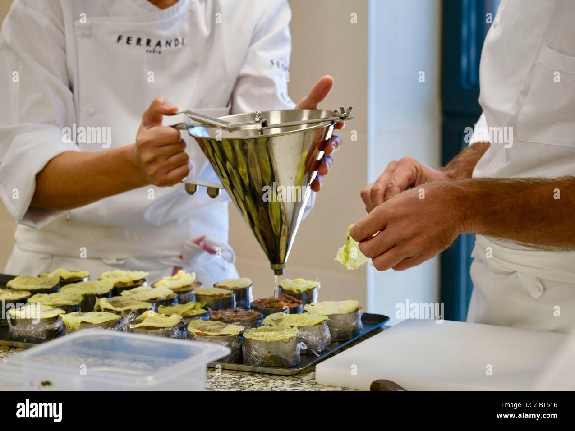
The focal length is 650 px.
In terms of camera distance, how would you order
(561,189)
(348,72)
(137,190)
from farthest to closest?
(348,72) > (137,190) > (561,189)

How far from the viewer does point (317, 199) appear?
2945 mm

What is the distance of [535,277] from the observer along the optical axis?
134 cm

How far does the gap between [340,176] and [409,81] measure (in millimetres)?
544

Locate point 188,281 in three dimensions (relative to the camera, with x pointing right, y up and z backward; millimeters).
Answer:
(-240, -159, -1561)

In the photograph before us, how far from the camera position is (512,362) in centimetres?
112

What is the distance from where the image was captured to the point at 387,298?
2944mm

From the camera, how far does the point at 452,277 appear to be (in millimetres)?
3182

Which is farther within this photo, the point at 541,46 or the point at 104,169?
the point at 104,169

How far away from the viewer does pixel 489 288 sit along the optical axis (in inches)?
56.4

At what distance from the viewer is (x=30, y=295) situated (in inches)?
58.5

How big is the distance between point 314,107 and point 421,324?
24.1 inches

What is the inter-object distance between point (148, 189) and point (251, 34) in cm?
54

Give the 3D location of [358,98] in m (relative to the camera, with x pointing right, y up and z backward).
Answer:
(0.31, 0.51, -2.81)

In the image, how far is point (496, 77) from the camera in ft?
4.84

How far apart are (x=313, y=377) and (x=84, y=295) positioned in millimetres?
623

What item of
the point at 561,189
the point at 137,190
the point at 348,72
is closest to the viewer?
the point at 561,189

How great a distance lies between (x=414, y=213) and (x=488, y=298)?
0.46 metres

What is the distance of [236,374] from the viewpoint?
110 centimetres

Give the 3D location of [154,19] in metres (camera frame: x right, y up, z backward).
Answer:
(-0.36, 0.53, -1.76)

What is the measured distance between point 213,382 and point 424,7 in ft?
7.98

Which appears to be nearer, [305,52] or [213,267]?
[213,267]

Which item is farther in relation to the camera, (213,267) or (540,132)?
(213,267)
